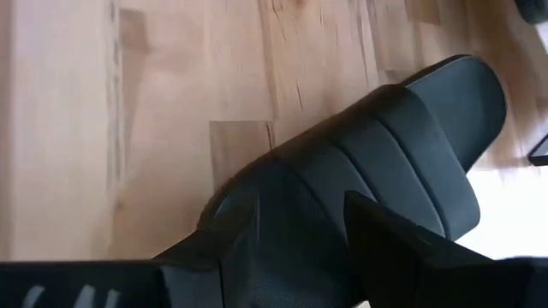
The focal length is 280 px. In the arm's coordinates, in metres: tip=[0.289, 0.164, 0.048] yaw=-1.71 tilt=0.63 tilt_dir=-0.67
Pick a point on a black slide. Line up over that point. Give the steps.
Black slide: at (377, 163)
Going straight down, the gripper lands at: (291, 201)
Gap right in the picture: about 0.038 m
Gap up in the picture: about 0.017 m
Picture right, in the arm's axes = (cos(yaw), sin(yaw)) = (cos(-1.71), sin(-1.71)) = (-0.139, -0.990)
Picture up, in the arm's axes = (-sin(yaw), cos(yaw)) = (0.990, -0.139)
Move = gap right * picture right + gap up * picture up = 0.038 * (-0.139, -0.990) + 0.017 * (0.990, -0.139) = (0.012, -0.040) m
New position = tip + move = (0.289, 0.164) + (0.012, -0.040) = (0.301, 0.124) m
Length of the move = sqrt(0.012^2 + (-0.040)^2) = 0.042 m
Lined up to begin with (within 0.02 m)? 0.042 >= 0.02, so no
